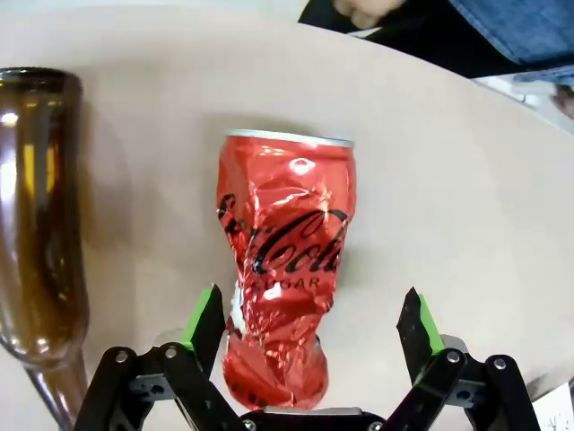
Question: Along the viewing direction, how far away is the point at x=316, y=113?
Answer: 13.8 centimetres.

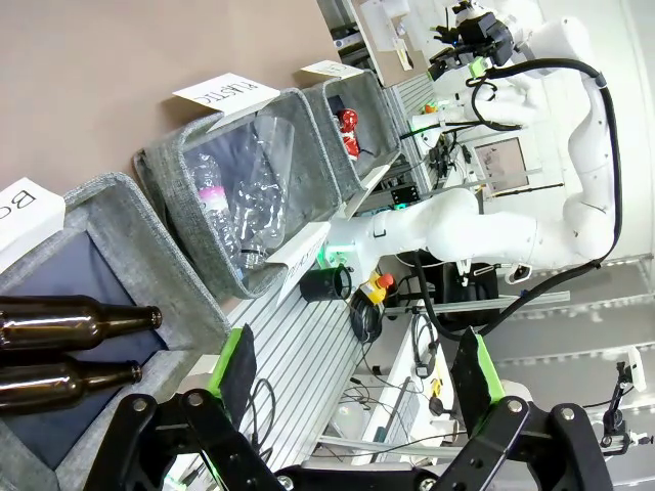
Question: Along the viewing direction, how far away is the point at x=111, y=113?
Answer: 38.9 centimetres.

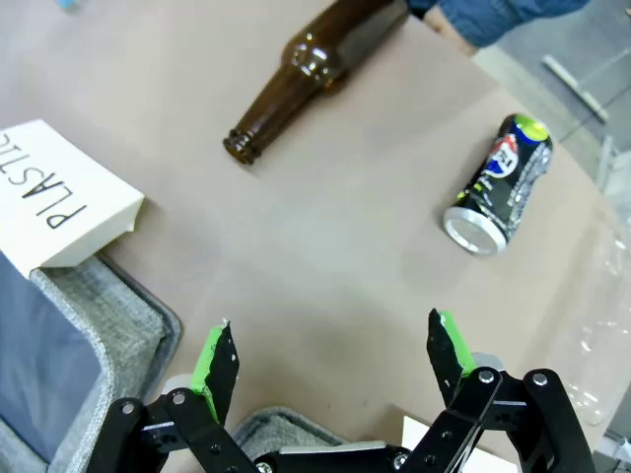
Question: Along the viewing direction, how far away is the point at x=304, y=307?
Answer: 22.5 centimetres.

